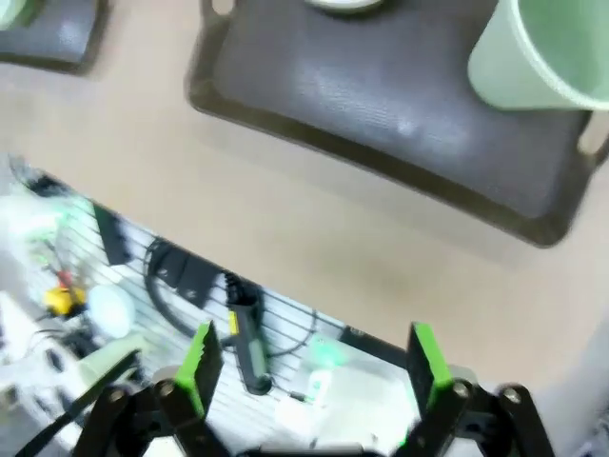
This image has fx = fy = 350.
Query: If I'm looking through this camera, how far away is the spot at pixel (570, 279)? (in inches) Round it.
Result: 11 in
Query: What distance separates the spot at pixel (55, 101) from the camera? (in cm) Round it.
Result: 39 cm
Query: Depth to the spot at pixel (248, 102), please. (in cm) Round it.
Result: 32 cm
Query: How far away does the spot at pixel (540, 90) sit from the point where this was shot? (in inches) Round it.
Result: 5 in
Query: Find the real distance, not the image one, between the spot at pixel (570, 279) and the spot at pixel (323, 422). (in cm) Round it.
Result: 36 cm
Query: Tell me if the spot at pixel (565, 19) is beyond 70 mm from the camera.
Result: yes
